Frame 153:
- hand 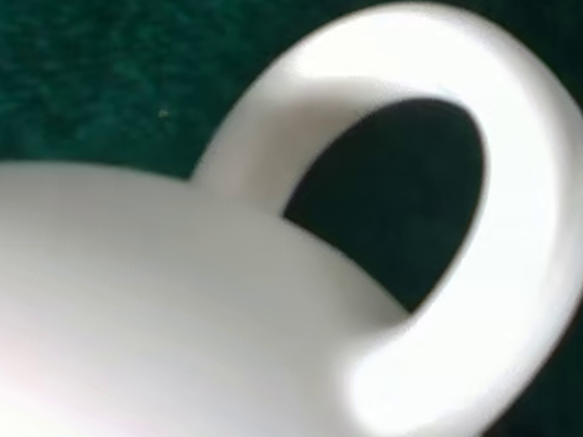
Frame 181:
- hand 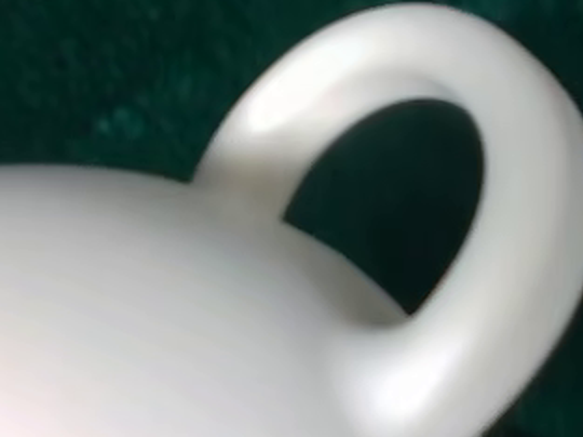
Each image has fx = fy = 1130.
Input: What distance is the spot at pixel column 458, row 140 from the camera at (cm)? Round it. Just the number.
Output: 28
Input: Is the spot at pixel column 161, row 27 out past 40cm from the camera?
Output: No.
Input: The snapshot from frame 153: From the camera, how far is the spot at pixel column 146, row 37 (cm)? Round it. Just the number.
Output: 18
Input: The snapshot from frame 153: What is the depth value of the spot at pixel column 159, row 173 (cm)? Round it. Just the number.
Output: 19
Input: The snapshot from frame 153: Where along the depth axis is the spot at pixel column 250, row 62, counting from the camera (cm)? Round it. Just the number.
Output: 18
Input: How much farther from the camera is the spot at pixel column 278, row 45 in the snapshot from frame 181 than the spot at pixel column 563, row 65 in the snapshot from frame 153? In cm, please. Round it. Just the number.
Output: 11
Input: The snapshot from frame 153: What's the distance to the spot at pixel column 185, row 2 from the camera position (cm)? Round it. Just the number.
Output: 18
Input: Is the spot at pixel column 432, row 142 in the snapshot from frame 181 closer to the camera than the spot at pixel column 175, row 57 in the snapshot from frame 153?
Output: No.
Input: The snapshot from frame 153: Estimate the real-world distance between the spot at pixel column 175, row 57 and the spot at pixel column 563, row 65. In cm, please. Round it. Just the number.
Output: 6
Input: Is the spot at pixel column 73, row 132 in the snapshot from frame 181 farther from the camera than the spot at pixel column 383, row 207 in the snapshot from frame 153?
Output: Yes.
